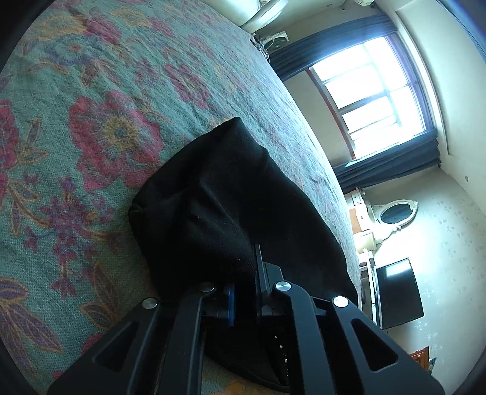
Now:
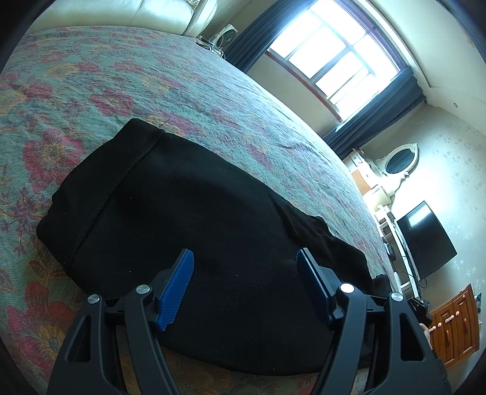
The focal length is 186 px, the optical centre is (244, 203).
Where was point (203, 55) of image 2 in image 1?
[256, 56]
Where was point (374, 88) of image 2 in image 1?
[395, 138]
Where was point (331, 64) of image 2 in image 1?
[363, 102]
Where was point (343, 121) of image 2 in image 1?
[356, 159]
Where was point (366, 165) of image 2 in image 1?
[363, 207]
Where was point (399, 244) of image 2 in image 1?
[372, 290]
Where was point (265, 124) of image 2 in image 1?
[302, 152]
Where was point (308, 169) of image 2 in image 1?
[325, 206]
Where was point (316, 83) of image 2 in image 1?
[343, 115]
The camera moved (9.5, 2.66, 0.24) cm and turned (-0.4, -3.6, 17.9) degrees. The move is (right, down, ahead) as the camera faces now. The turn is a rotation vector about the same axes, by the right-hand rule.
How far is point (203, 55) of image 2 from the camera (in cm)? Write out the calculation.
Match in image 1: (256, 56)
Lens distortion: too large to triangulate
Estimated depth ≈ 82.0 cm
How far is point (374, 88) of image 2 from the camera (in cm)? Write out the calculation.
Match in image 1: (395, 138)
Lens distortion: too large to triangulate
Estimated depth ≈ 235.2 cm
